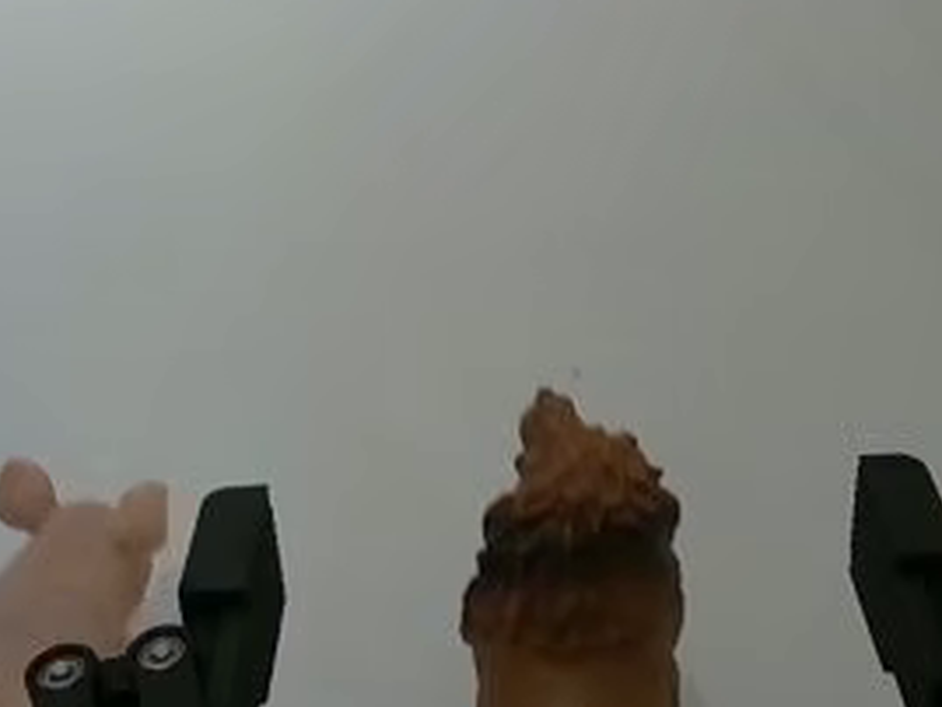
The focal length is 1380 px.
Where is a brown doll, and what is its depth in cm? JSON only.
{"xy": [576, 593], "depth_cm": 20.0}
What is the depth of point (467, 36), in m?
0.413
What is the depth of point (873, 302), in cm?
33.7
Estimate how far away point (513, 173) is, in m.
0.368
